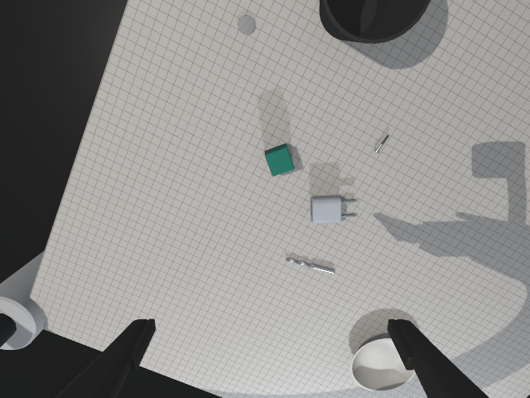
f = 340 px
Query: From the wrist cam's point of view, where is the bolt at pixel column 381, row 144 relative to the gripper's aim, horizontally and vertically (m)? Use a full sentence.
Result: The lateral and vertical move bringing the gripper in line with the bolt at pixel column 381, row 144 is 0.132 m right and 0.009 m up.
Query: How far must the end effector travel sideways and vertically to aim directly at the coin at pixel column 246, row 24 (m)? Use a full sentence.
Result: For a straight-on approach to the coin at pixel column 246, row 24, shift the end effector 0.026 m left and 0.138 m up.
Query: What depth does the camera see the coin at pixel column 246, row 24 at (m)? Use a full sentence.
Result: Looking through the camera, the coin at pixel column 246, row 24 is about 0.365 m away.
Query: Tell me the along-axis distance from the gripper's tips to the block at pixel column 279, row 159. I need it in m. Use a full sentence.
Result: Counting only the direction the gripper points, the block at pixel column 279, row 159 is ahead of the jaw tips by 0.286 m.
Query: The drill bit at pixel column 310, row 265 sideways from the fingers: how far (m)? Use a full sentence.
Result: Compared with the fingertips, the drill bit at pixel column 310, row 265 sits off to the side by 0.055 m right.
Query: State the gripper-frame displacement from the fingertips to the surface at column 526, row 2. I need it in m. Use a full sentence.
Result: To land the fingertips on the surface at column 526, row 2, translate the gripper 0.270 m right, 0.159 m up and 0.315 m forward.
